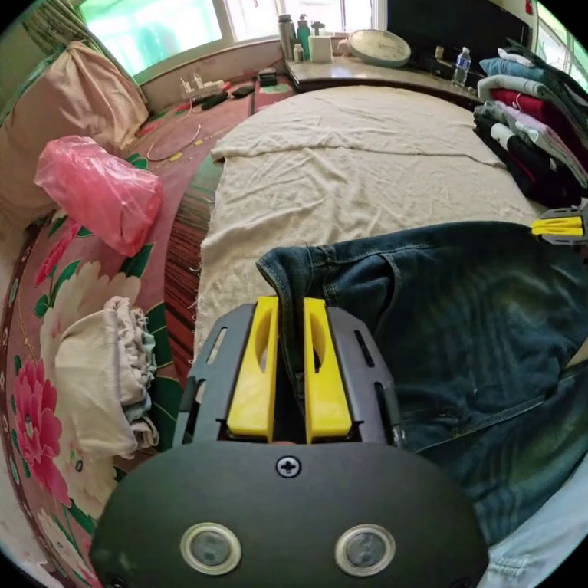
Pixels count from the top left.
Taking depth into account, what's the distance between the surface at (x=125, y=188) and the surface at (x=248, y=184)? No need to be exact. Between the surface at (x=125, y=188) and the surface at (x=248, y=184), the distance is 32 cm.
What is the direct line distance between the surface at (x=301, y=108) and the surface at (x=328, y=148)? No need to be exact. Straight-line distance, the surface at (x=301, y=108) to the surface at (x=328, y=148): 26 cm.
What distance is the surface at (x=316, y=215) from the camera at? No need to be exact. The surface at (x=316, y=215) has a depth from the camera of 33 cm.
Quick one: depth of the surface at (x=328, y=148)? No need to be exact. The image puts the surface at (x=328, y=148) at a depth of 40 cm.
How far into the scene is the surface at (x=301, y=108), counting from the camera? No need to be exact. The z-distance from the camera to the surface at (x=301, y=108) is 50 cm.
